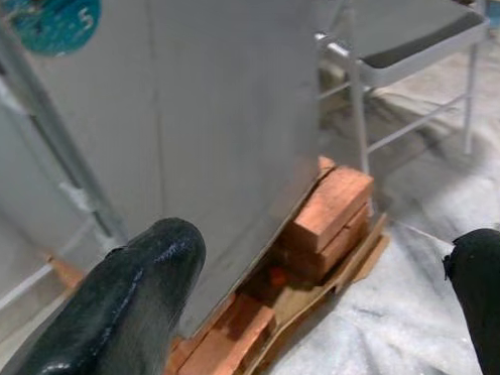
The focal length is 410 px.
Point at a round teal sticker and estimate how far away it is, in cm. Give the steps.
Position in the image: (51, 17)
Opposite edges: (8, 22), (99, 22)
Size in pixels = 99 - 8 = 91 px
Physical size ≈ 6.3 cm
Distance from the camera = focal length · physical size / size in pixels = 410 · 6.3 / 91 = 28.4 cm
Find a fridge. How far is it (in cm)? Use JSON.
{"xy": [219, 121], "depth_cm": 49.1}
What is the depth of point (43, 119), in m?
0.333
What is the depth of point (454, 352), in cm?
81.6
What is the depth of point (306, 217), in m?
0.812
